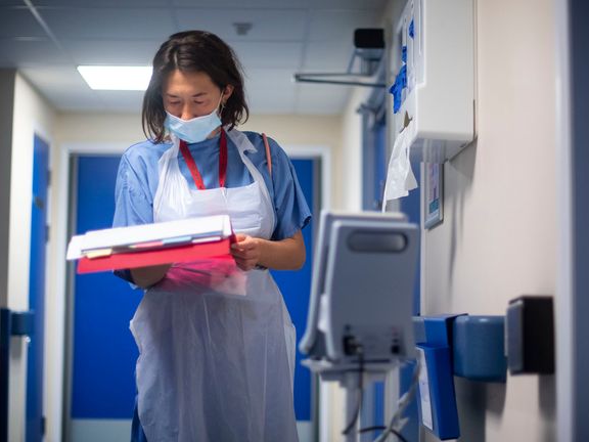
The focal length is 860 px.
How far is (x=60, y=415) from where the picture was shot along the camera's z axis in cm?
540

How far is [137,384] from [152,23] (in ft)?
8.11

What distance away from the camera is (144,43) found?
4193 mm

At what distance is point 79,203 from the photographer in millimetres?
5561

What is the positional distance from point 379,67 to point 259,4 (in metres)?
0.70

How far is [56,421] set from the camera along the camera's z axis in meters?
5.36

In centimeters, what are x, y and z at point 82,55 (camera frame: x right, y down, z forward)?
(-108, -84, 441)

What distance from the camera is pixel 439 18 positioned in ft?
6.71

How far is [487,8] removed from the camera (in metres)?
1.98

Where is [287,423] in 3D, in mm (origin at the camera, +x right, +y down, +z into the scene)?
(-14, 423, 1805)

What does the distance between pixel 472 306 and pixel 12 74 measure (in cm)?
335

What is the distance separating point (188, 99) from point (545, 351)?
2.94 ft

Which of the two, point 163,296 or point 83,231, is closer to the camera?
point 163,296

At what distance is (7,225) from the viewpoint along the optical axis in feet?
14.8

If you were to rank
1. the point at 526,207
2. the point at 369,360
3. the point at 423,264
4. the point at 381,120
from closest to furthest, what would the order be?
the point at 369,360 < the point at 526,207 < the point at 423,264 < the point at 381,120

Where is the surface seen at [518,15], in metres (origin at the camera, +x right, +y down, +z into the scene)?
(0.45, -0.41, 1.72)

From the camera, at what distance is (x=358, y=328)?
1.28m

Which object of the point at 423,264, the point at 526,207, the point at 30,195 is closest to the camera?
the point at 526,207

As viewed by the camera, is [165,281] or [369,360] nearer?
[369,360]

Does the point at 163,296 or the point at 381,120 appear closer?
the point at 163,296

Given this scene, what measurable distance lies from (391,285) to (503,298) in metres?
0.58

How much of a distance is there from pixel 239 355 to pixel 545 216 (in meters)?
0.67

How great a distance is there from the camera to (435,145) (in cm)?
211
